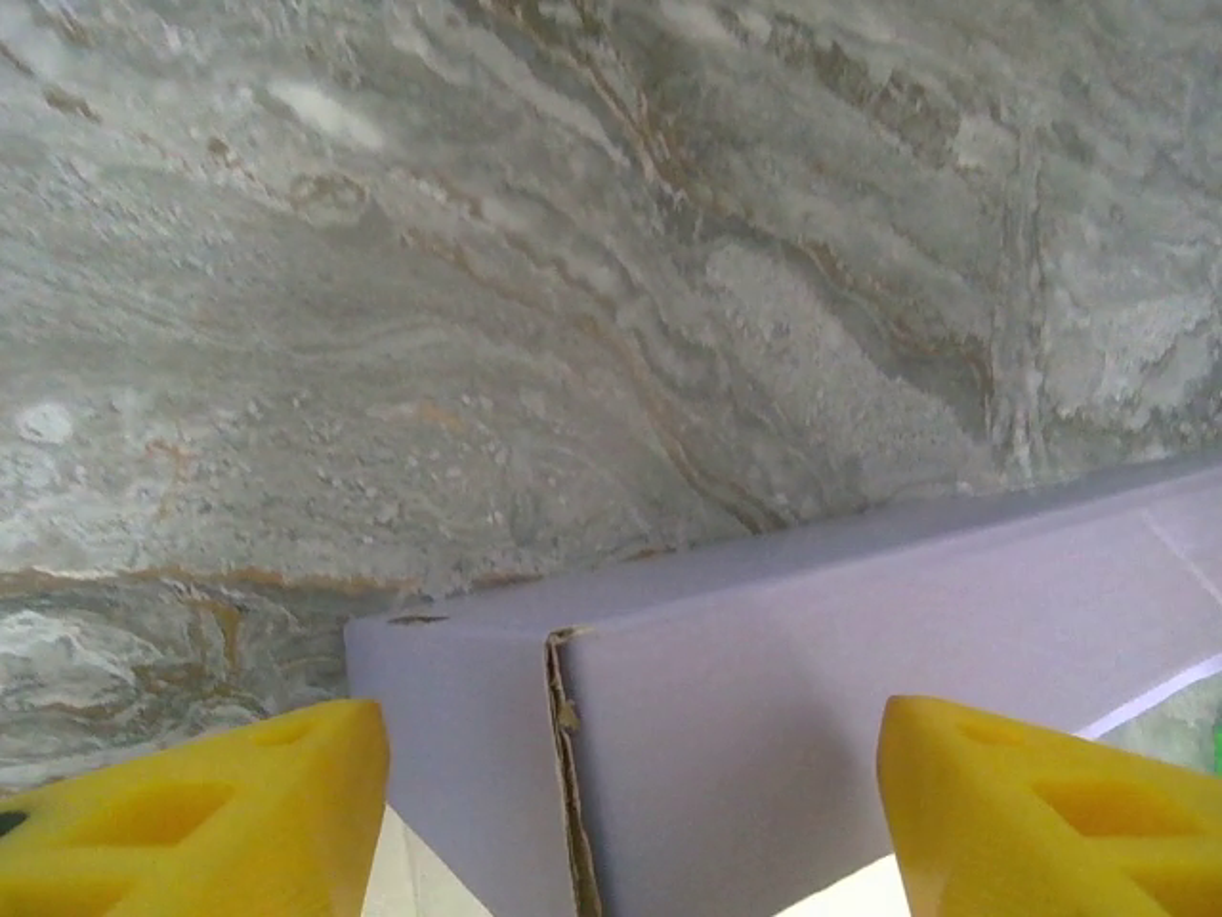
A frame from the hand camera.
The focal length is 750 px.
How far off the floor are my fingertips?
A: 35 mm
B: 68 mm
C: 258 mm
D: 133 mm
D

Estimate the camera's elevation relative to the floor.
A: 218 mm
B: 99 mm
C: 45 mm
A

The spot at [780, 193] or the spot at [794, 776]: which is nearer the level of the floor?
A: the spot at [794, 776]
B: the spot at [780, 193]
B

